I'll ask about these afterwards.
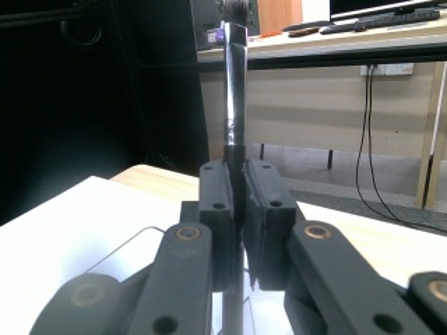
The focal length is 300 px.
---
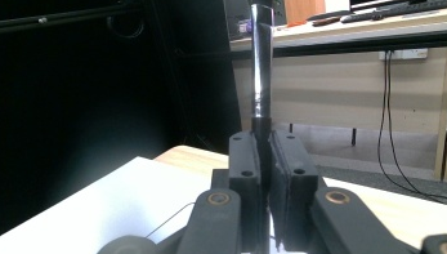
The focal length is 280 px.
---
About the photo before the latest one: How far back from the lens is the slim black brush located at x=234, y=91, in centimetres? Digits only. 9.4
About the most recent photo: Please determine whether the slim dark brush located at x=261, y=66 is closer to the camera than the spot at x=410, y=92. Yes
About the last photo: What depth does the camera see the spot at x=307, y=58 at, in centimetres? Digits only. 138.6
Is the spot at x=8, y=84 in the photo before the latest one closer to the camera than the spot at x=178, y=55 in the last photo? Yes
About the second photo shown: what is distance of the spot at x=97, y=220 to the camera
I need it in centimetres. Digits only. 41.0
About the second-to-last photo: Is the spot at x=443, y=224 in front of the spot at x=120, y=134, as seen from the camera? Yes
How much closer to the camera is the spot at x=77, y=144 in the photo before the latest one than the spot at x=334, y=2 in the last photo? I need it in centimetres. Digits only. 93.8
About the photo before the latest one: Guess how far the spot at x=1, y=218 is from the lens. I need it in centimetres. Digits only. 106.9
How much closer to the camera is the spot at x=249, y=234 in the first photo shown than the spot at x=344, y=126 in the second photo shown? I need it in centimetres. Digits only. 131.9
